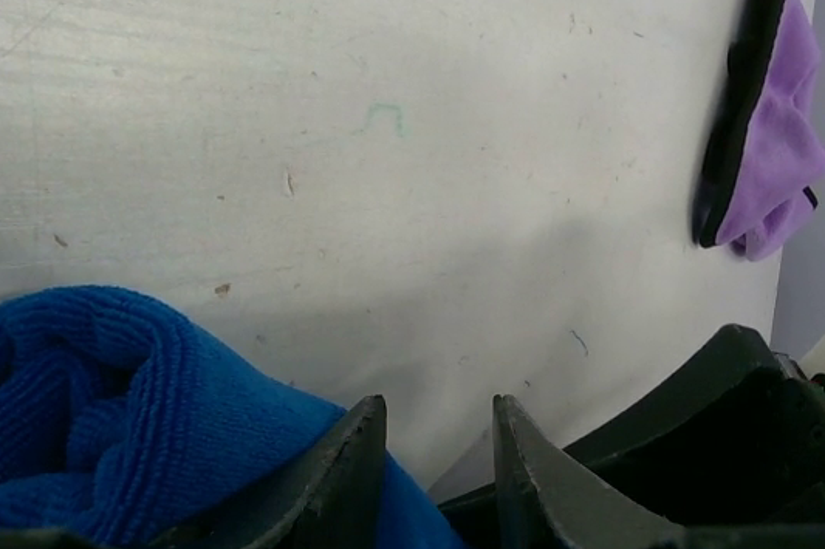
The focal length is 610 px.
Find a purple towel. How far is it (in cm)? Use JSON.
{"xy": [763, 160], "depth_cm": 36.4}
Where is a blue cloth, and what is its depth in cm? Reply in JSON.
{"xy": [116, 419], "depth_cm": 9.6}
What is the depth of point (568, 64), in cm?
23.3
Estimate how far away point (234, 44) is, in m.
0.126
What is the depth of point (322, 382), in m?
0.160
